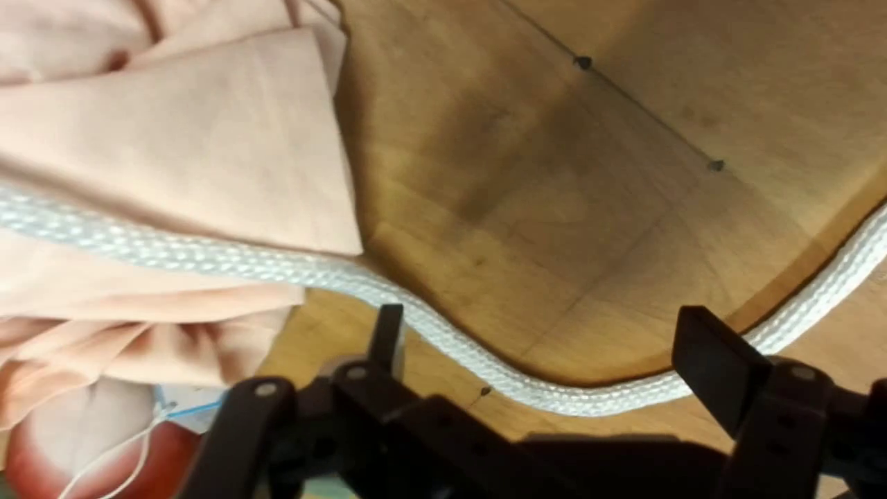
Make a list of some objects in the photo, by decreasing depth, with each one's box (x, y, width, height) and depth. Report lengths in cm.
red round object: [5, 387, 195, 112], 19.8 cm
peach cloth: [0, 0, 362, 427], 15.3 cm
white braided rope: [0, 186, 887, 231], 14.8 cm

